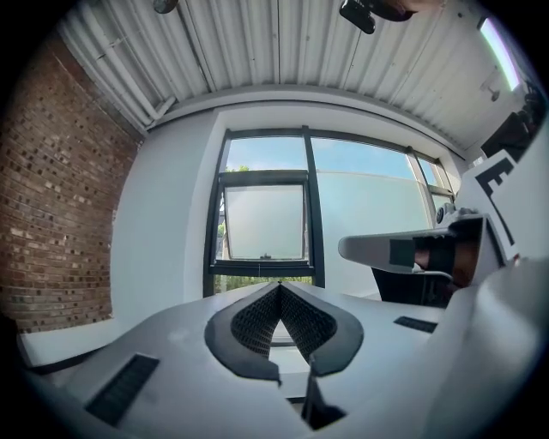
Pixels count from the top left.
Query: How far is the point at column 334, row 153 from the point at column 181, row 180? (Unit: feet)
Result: 5.2 ft
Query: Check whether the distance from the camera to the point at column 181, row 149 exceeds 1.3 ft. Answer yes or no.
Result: yes
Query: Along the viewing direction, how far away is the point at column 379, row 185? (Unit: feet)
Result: 4.1 ft
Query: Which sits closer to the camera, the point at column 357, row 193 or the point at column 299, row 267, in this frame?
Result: the point at column 299, row 267
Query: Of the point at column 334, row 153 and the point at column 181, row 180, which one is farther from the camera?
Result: the point at column 334, row 153
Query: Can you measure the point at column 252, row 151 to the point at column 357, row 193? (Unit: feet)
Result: 4.1 ft
